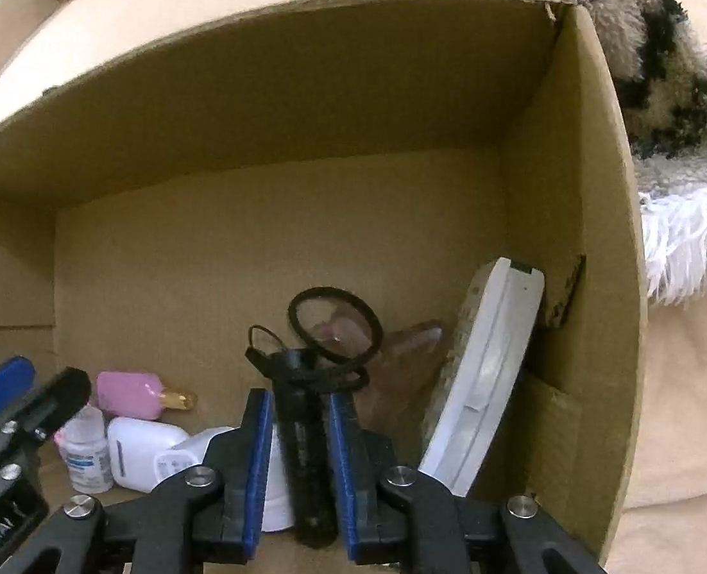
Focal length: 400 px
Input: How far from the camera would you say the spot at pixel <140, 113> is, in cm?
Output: Approximately 11.4 cm.
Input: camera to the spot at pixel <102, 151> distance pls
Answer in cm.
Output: Approximately 13.9 cm.
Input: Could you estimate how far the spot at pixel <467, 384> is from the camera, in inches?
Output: Approximately 4.8 in.
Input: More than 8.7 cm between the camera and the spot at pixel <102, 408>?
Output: Yes.
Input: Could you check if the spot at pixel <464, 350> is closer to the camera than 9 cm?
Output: No.
